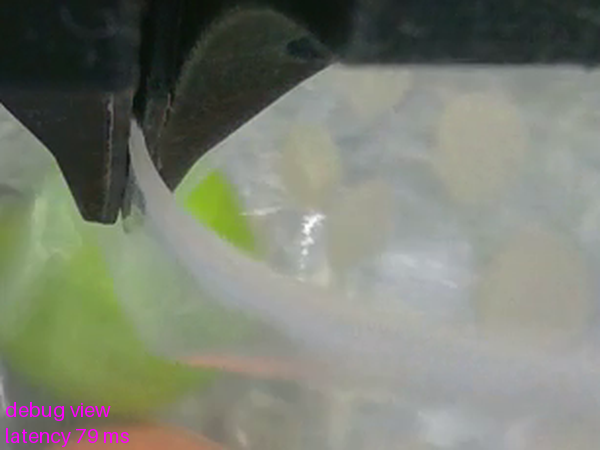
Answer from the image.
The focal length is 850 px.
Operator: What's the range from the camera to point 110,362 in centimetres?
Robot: 26.7 cm
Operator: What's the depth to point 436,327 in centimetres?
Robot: 31.8 cm
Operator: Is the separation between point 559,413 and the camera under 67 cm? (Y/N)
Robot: Y
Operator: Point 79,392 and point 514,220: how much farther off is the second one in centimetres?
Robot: 8.4 cm
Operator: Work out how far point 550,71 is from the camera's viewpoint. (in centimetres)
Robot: 37.0 cm
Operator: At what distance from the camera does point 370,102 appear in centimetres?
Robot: 33.2 cm
